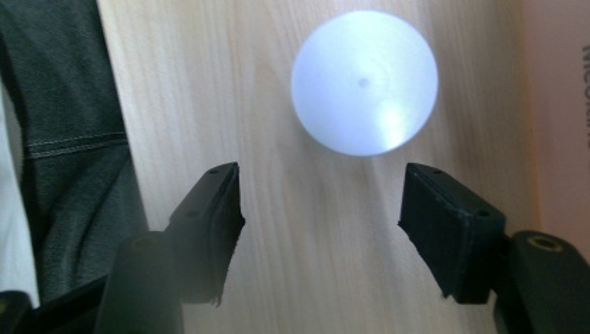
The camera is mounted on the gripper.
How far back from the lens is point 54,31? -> That's 20.9cm.
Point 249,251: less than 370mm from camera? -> Yes
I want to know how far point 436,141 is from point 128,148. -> About 22.9cm.
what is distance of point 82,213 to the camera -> Looks like 21.6cm.
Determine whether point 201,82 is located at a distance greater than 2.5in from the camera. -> Yes
